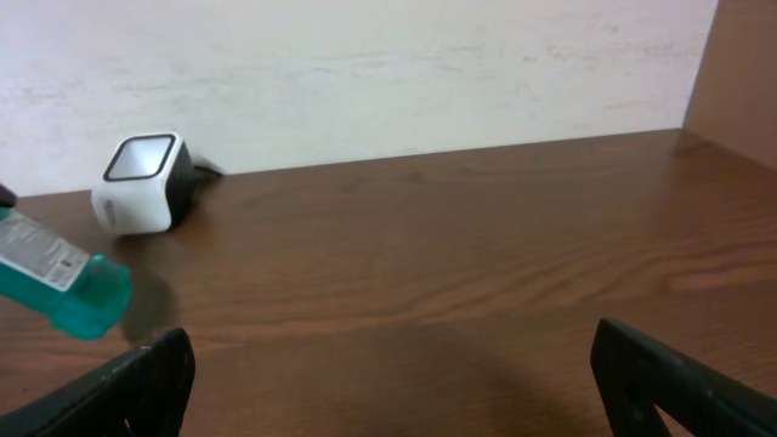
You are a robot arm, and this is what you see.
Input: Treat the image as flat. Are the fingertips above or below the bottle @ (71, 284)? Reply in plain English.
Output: The fingertips appear below the bottle @ (71, 284) in the image.
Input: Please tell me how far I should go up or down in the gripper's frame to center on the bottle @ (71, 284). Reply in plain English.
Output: The up/down move of the end effector in its own frame that lines it up with the bottle @ (71, 284) is 3.0 in down.
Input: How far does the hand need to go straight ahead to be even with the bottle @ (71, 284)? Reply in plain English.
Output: In the gripper's forward direction, the gap from the tips to the bottle @ (71, 284) measures 5.6 in.
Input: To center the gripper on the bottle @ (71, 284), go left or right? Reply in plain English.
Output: Relative to the end effector, the bottle @ (71, 284) falls on the left.
